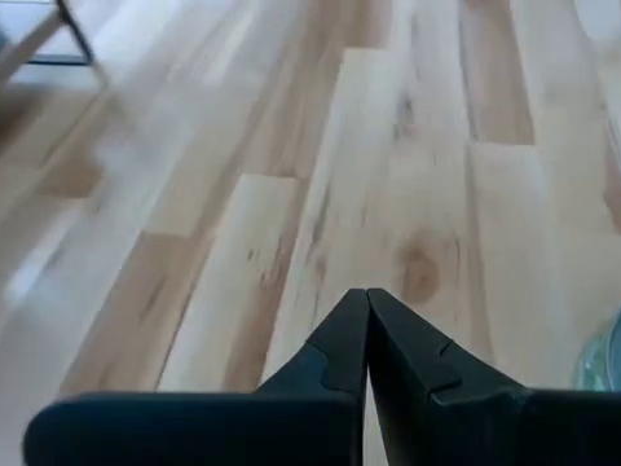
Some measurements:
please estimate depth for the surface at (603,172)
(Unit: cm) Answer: Approximately 23.2 centimeters.
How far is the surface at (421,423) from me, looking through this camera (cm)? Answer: Approximately 6.3 centimeters.
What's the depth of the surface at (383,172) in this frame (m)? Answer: Approximately 0.247 meters.
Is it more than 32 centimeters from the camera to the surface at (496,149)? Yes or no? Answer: No.
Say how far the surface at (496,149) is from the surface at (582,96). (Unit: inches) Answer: Approximately 3.4 inches.
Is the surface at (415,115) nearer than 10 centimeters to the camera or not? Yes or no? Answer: No.
